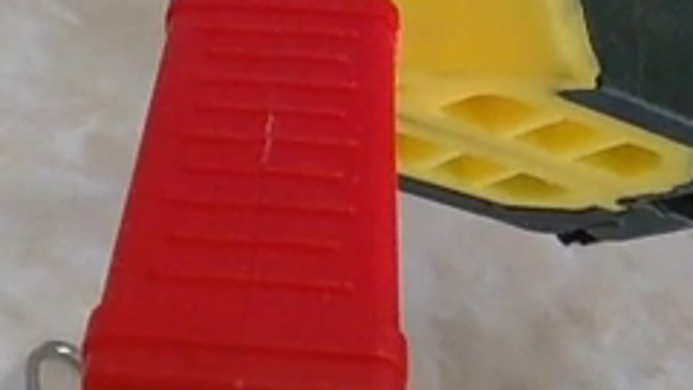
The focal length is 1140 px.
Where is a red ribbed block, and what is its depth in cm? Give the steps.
Location: (241, 345)
Edges: (90, 322), (399, 322)
Apparent size = 399 − 90 = 309 px
Physical size ≈ 2.0 cm
Distance from the camera = focal length × physical size ÷ apparent size = 1140 × 2.0 ÷ 309 = 7.4 cm
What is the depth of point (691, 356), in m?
0.551
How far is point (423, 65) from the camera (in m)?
0.138
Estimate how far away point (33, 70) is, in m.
0.431
